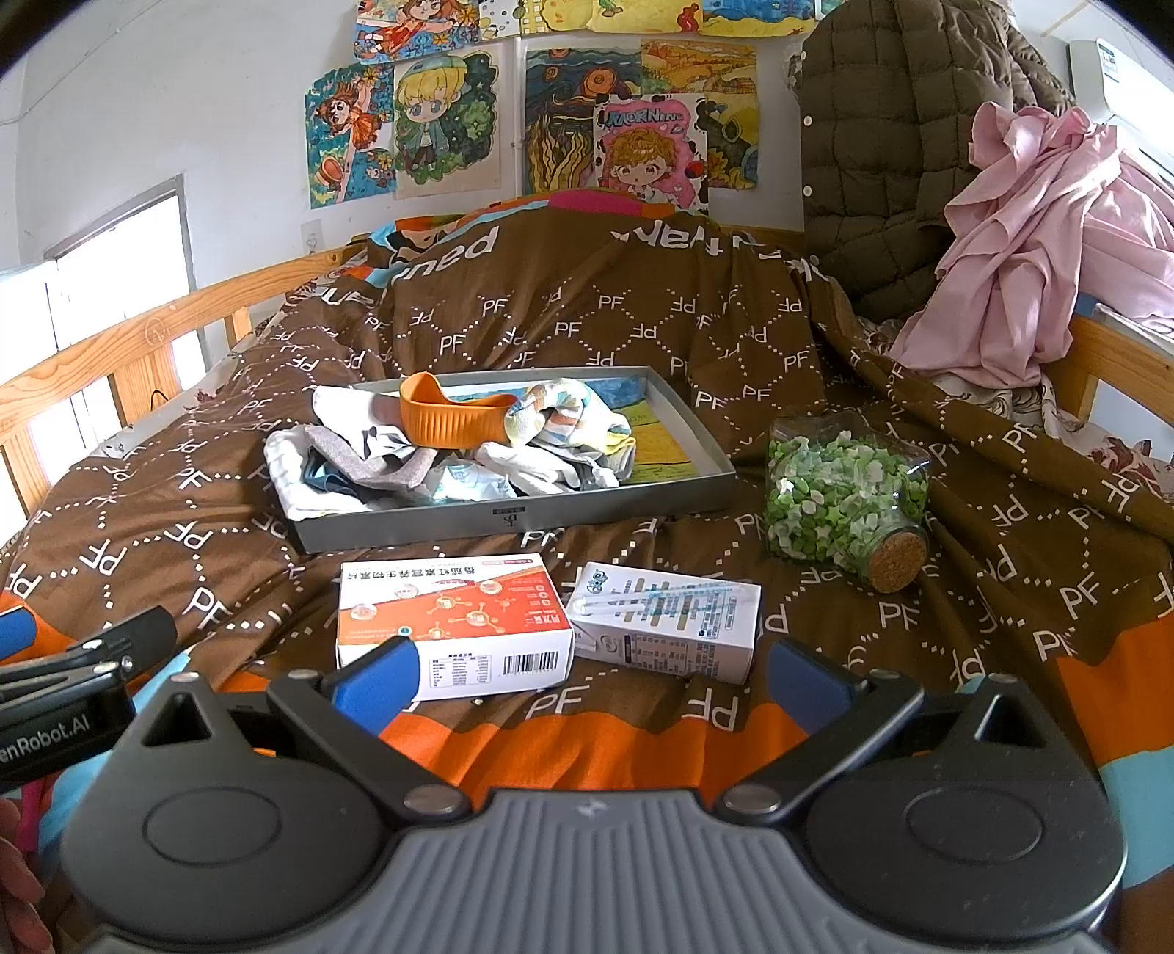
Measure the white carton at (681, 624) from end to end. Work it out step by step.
Physical size ~ 11.1 cm
Edges: (567, 609), (756, 635)
Apparent size = sqrt((756 - 567)**2 + (635 - 609)**2) = 191 px
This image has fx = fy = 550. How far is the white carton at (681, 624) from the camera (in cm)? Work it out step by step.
Distance from the camera = focal length * physical size / apparent size = 550 * 11.1 / 191 = 32.0 cm
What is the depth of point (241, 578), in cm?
33.1
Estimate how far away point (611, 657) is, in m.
0.316
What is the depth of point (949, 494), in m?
0.359
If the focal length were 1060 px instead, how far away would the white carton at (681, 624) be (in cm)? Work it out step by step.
Distance from the camera = focal length * physical size / apparent size = 1060 * 11.1 / 191 = 61.6 cm
